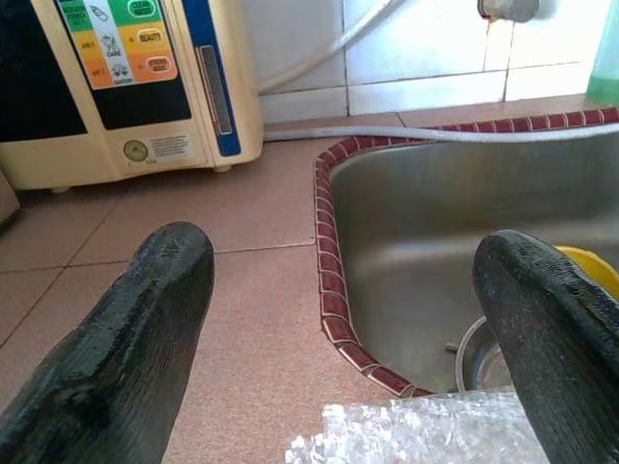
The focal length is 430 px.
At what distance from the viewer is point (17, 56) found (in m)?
0.31

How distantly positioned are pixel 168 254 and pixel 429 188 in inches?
16.36

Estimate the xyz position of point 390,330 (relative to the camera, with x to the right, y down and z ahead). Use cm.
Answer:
(8.0, 9.7, 41.3)

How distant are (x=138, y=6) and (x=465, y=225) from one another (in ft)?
1.28

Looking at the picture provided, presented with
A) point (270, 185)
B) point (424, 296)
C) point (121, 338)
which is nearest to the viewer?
point (121, 338)

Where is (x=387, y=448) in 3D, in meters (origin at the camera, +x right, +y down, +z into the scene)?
(0.024, 0.068, 0.131)

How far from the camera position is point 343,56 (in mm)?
477

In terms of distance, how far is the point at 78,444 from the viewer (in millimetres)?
54

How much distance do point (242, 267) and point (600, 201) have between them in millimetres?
428

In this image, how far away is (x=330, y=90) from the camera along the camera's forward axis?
1.625 feet

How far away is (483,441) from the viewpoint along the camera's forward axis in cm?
12.6

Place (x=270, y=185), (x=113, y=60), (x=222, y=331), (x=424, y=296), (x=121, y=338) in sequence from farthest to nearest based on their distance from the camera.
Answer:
(x=424, y=296) → (x=270, y=185) → (x=113, y=60) → (x=222, y=331) → (x=121, y=338)

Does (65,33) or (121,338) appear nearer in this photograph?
(121,338)

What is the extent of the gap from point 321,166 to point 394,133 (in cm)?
9.7

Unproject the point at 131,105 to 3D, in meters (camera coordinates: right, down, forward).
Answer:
(-0.141, -0.100, 0.334)

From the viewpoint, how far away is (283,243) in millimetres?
303

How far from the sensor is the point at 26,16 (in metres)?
0.30

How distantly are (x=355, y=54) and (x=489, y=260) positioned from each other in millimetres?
433

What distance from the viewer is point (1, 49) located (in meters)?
0.31

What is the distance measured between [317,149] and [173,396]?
1.255ft

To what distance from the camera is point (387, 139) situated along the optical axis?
1.470 feet

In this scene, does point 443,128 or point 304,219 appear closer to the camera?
point 304,219

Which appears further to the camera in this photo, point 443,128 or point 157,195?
point 443,128
